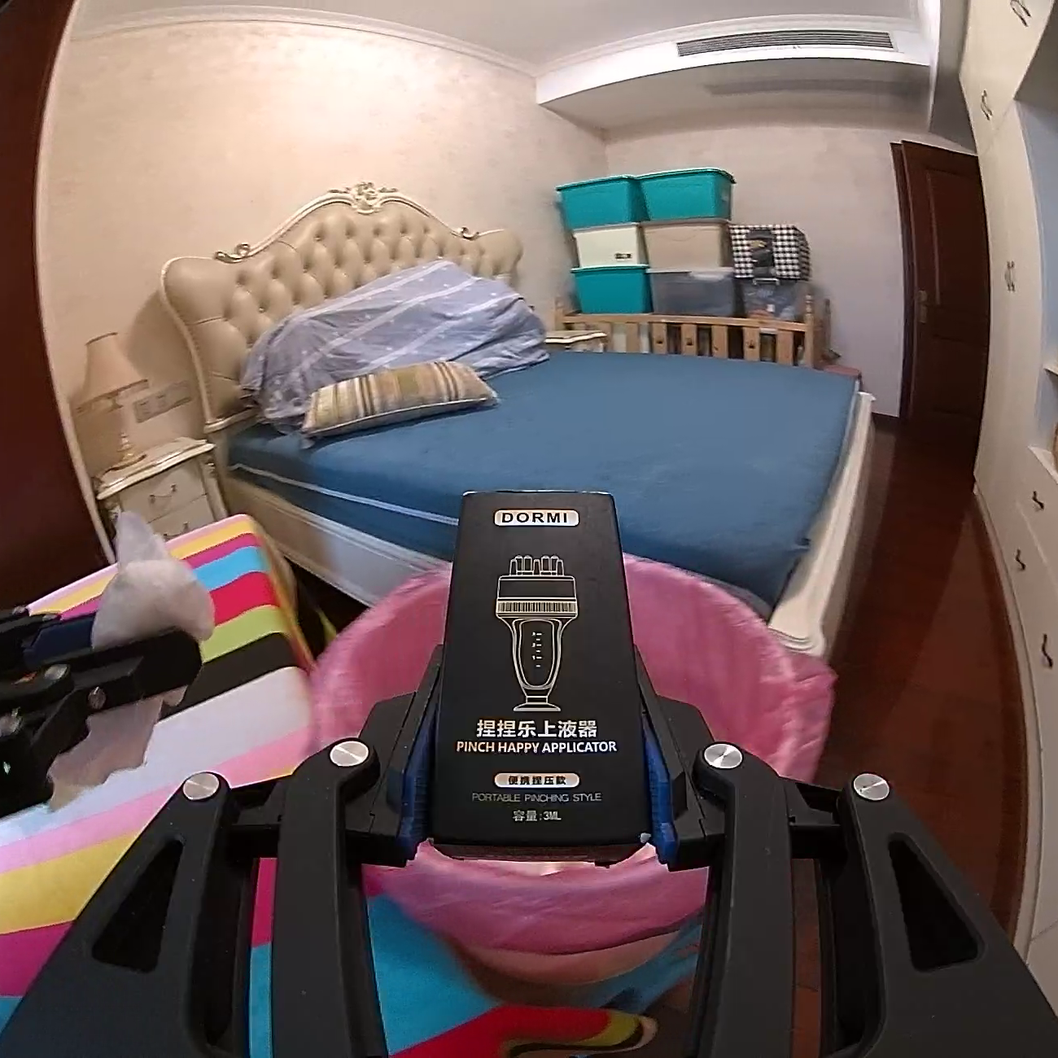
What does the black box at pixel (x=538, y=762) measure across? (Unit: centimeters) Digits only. 3.5
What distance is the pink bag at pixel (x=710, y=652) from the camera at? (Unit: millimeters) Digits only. 285
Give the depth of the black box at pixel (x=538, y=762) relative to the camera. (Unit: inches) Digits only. 3.0
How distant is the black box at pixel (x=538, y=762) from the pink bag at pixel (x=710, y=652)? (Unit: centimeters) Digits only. 23.5
